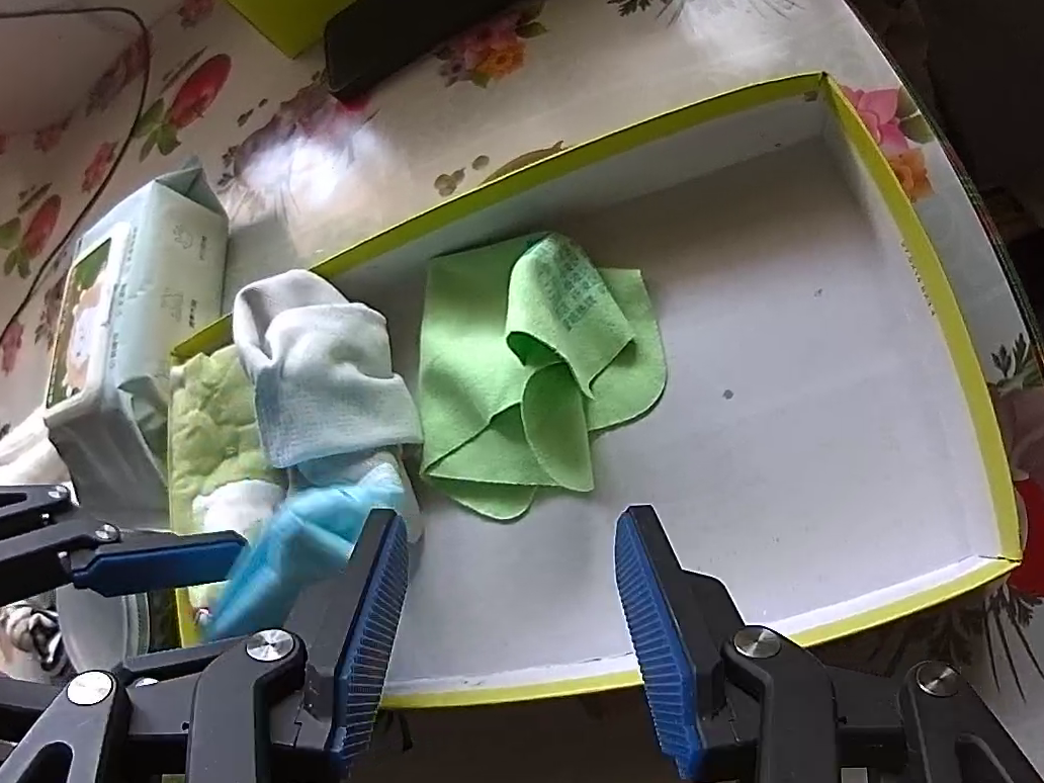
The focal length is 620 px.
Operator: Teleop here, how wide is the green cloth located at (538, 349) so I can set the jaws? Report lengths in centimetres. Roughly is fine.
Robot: 8 centimetres
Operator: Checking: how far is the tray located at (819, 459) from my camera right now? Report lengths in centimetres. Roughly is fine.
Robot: 16 centimetres
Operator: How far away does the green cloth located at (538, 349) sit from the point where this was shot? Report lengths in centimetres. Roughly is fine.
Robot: 17 centimetres
